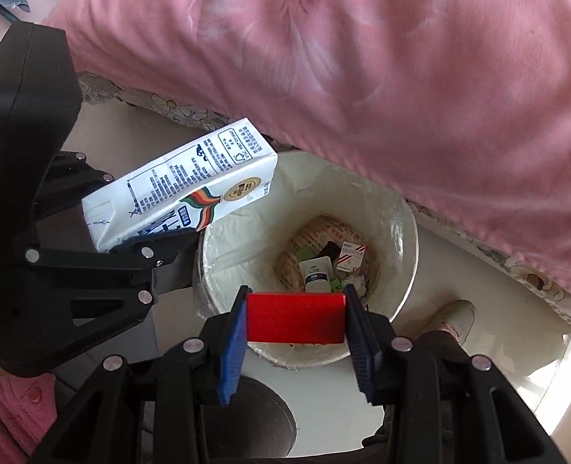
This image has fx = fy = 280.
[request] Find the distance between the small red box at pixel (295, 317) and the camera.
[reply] 10.6 centimeters from the camera.
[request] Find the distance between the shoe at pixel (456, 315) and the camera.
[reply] 44.2 centimeters from the camera.
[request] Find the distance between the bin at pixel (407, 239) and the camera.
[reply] 26.2 centimeters from the camera.
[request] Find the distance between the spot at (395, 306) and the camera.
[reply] 26.3 centimeters from the camera.
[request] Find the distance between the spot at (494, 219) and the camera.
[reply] 13.7 centimeters from the camera.
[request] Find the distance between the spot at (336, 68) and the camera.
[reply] 12.5 centimeters from the camera.
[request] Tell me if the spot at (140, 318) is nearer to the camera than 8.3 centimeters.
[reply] Nope.
